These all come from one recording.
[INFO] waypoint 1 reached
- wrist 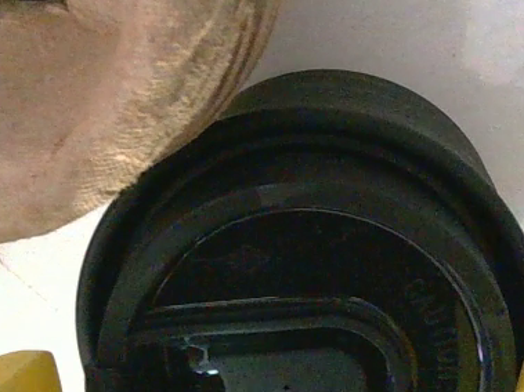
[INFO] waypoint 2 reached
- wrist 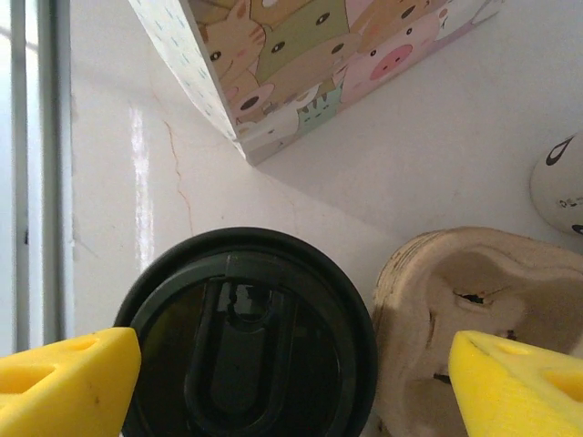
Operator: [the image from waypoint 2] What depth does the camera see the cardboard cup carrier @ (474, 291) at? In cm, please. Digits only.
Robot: 18.3
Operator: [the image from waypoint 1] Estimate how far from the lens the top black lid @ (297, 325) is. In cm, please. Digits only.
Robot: 8.7
